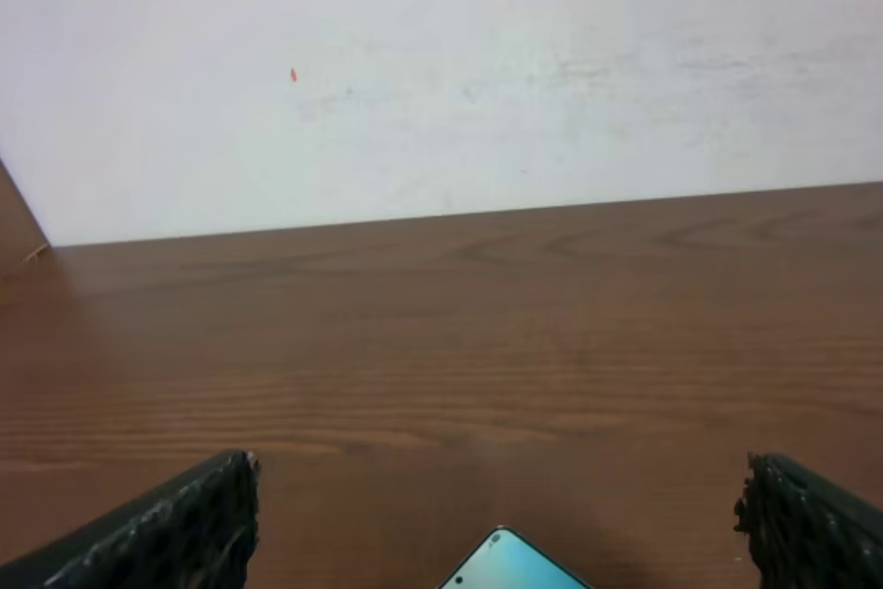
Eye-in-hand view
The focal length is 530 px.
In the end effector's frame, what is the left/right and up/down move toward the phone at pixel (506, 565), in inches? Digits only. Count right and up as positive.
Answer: 0.2, -5.9
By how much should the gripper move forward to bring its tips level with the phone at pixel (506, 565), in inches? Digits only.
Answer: 3.7
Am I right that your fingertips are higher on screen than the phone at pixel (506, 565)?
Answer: yes
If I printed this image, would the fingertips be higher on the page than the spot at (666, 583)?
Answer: yes
